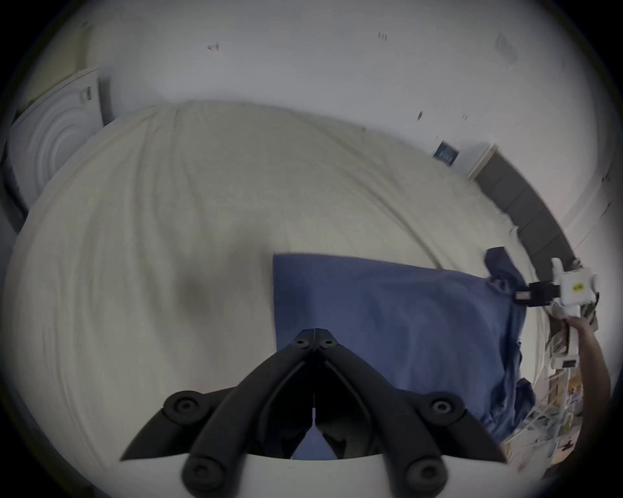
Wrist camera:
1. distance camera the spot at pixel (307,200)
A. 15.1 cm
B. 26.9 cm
B
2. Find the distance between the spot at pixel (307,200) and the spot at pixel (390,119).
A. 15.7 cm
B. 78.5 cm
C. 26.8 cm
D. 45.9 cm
B
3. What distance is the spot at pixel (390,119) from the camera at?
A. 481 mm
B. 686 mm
B
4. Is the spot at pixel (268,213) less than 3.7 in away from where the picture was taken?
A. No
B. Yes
A
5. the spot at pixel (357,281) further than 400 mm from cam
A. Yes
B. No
B
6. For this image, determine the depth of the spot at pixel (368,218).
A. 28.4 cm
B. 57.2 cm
A
